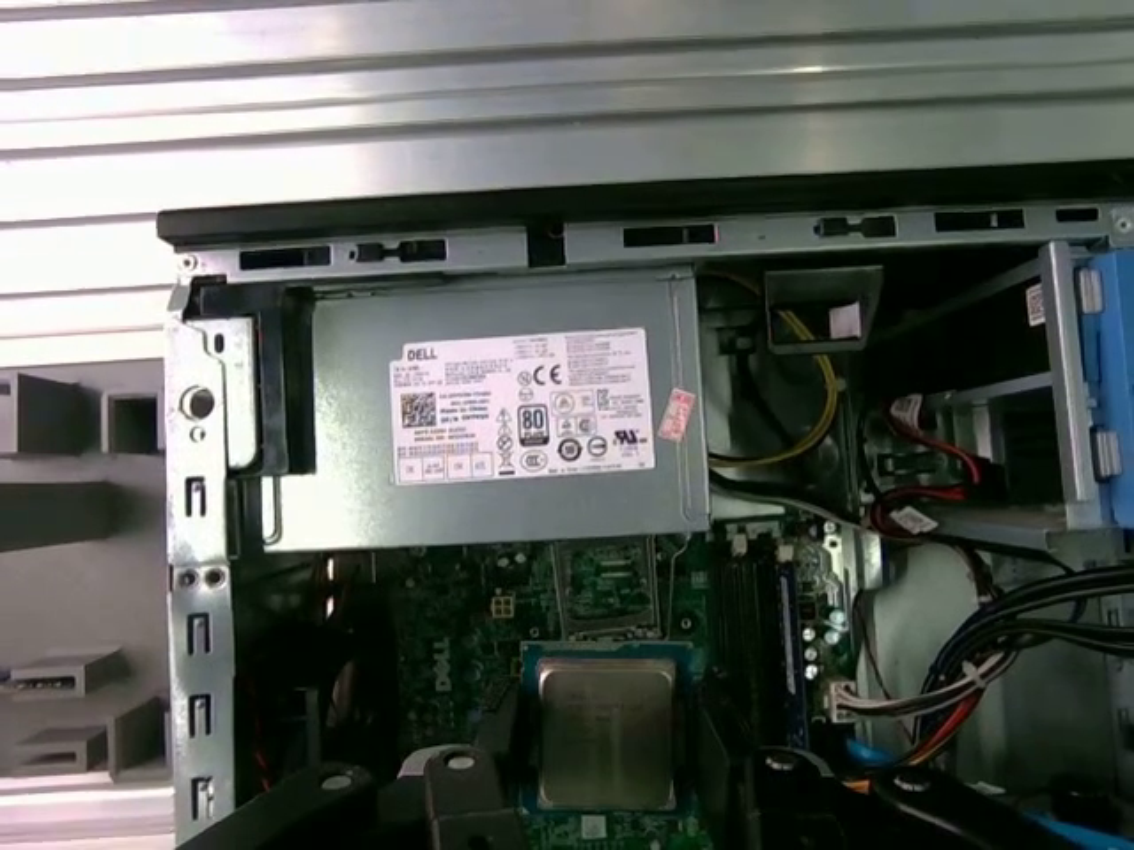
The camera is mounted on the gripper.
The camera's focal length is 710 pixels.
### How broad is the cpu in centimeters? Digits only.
2.8

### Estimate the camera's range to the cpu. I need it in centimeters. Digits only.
14.9

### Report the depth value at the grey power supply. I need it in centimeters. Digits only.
21.1

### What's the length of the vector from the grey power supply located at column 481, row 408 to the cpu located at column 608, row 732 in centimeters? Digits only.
10.0

